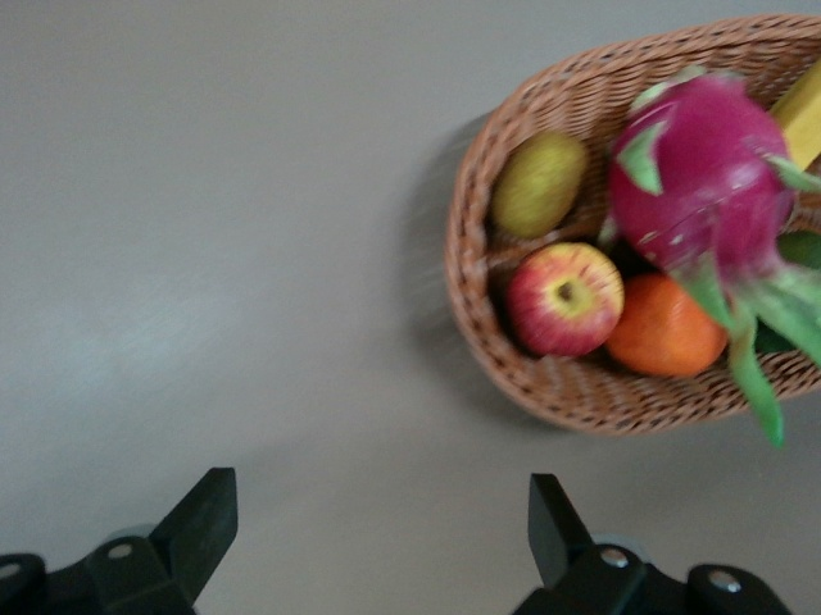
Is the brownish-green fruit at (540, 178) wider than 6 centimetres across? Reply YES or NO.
NO
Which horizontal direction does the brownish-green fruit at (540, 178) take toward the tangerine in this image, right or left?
right
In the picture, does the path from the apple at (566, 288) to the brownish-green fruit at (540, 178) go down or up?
up
